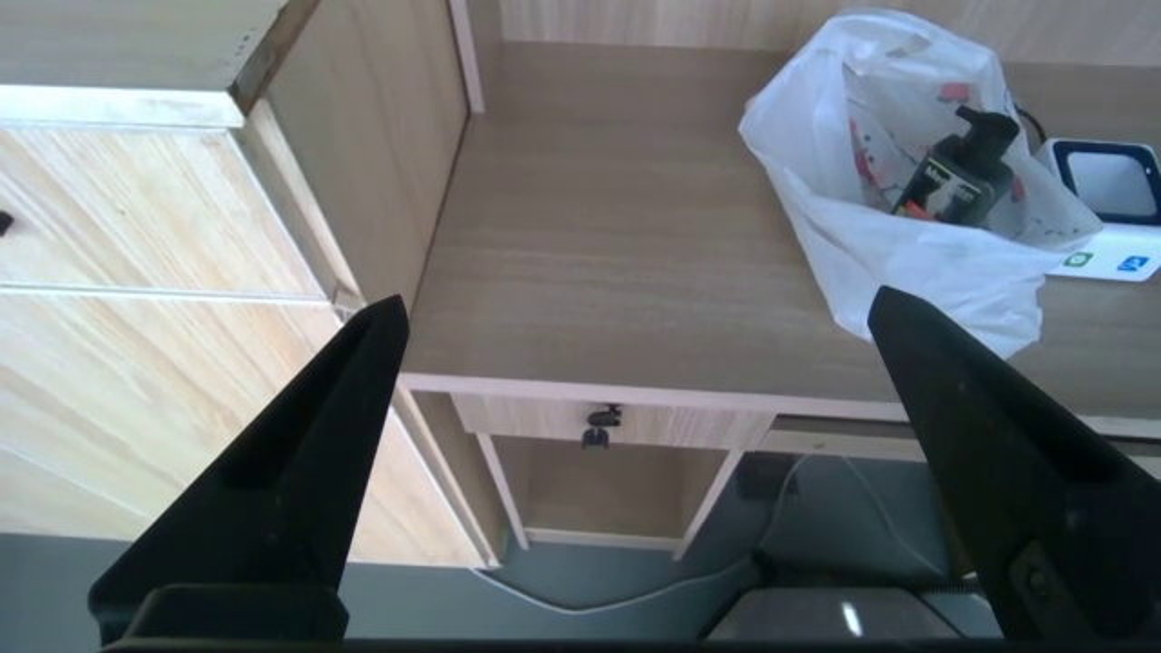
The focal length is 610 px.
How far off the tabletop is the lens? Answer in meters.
0.406
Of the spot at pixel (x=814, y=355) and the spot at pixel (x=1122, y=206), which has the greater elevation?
spot at pixel (x=1122, y=206)
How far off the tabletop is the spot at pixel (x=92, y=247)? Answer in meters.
0.152
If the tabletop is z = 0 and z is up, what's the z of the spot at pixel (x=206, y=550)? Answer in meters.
0.331
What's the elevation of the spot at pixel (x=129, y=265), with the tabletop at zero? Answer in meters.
0.137
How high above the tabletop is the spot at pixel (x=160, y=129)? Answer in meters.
0.235
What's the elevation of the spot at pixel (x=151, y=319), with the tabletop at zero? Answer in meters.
0.081
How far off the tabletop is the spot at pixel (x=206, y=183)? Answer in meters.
0.203
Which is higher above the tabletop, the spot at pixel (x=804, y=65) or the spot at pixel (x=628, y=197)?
spot at pixel (x=804, y=65)
